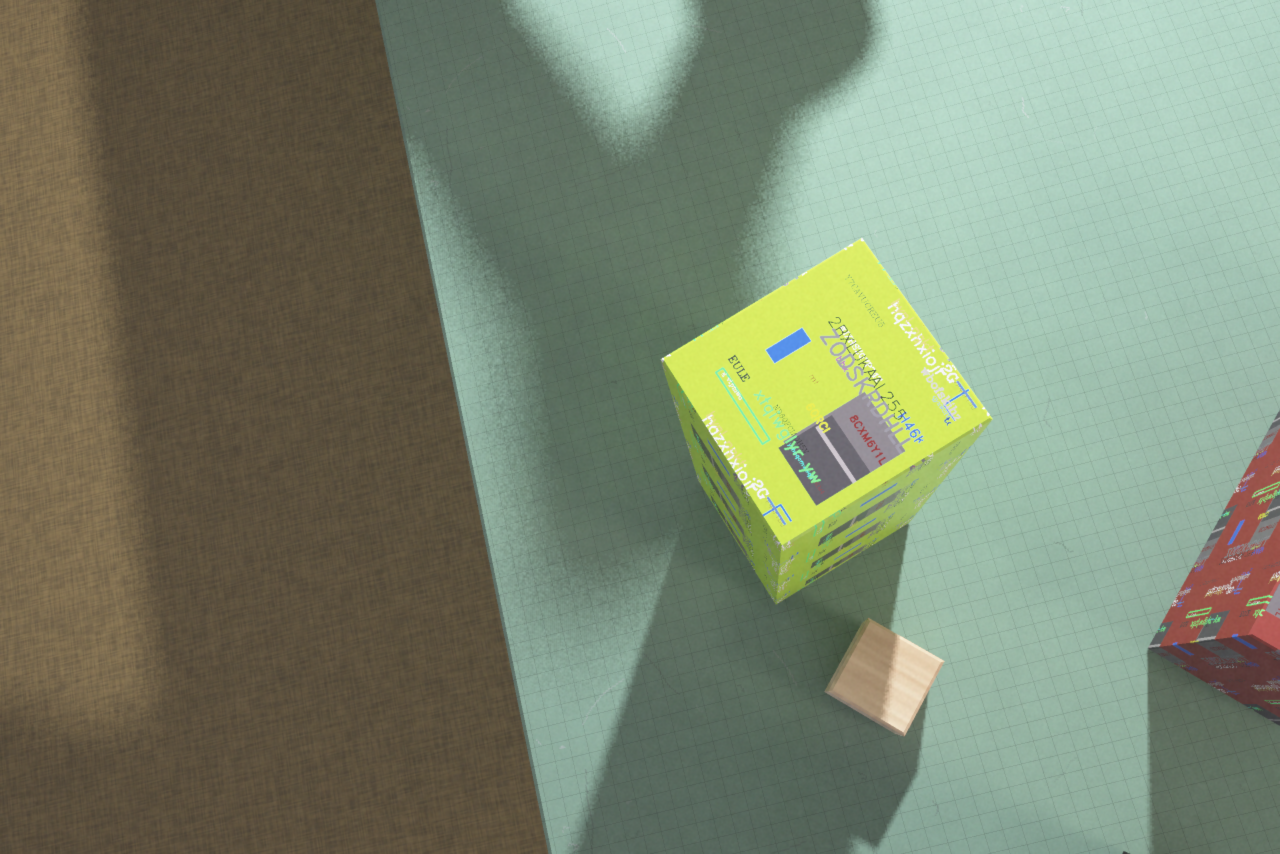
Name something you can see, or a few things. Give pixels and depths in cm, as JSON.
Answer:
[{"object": "cube", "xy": [884, 677], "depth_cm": 46.1}]

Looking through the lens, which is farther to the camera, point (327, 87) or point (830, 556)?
point (327, 87)

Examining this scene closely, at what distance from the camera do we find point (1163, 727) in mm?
477

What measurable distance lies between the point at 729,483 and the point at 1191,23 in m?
0.387

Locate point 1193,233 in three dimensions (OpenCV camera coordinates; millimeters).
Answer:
(267, -93, 528)

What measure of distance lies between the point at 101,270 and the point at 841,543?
3.891 ft

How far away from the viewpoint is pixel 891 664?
0.462 m

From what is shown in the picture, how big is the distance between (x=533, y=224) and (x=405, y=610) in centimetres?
70.9

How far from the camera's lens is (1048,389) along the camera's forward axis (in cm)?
51.8

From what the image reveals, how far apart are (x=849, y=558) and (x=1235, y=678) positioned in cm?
16.2

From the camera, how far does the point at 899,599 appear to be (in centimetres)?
50.2

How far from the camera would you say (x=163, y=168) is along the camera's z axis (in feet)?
4.413

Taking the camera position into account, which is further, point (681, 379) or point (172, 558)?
point (172, 558)

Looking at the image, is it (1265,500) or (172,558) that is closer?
(1265,500)

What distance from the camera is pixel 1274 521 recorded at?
424 millimetres

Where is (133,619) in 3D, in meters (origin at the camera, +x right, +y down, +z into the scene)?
(-0.560, 0.213, 1.210)

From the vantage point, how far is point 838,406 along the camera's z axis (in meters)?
0.327

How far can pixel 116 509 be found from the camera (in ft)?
4.081
